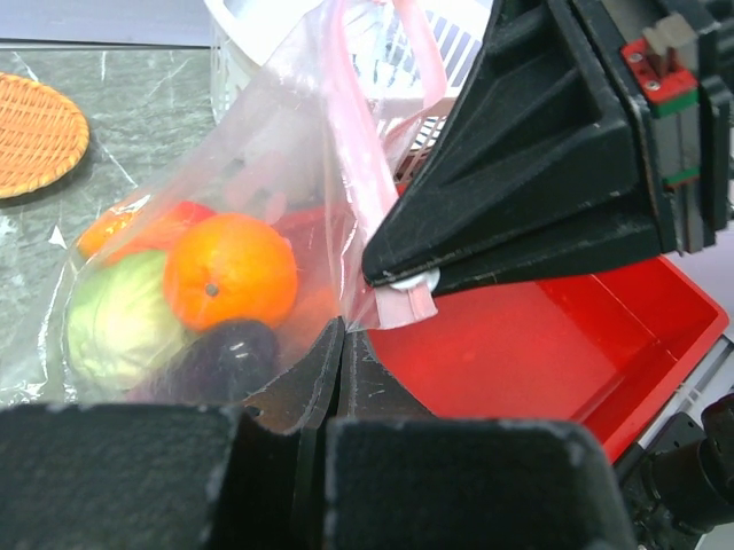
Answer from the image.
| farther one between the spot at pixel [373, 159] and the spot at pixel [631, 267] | spot at pixel [631, 267] |
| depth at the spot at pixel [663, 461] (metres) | 0.395 |
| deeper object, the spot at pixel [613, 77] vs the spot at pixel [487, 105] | spot at pixel [487, 105] |
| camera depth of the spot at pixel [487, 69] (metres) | 0.135 |
